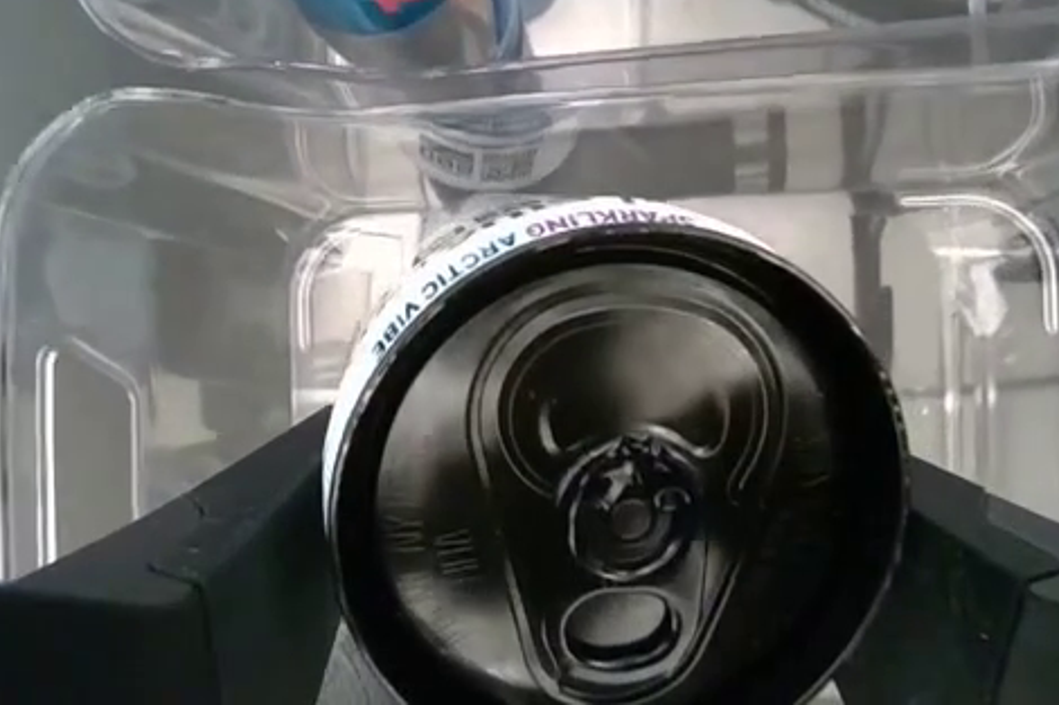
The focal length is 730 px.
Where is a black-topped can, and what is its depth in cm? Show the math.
Location: (618, 442)
Edges: (327, 451), (904, 451)
Apparent size = 904 - 327 = 577 px
Real size ~ 5.5 cm
Distance = focal length * real size / apparent size = 730 * 5.5 / 577 = 7.0 cm
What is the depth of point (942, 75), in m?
0.21
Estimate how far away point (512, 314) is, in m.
0.07
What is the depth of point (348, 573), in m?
0.07
